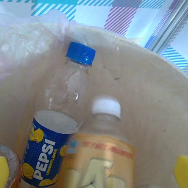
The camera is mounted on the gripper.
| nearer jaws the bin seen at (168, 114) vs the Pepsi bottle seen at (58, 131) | The Pepsi bottle. |
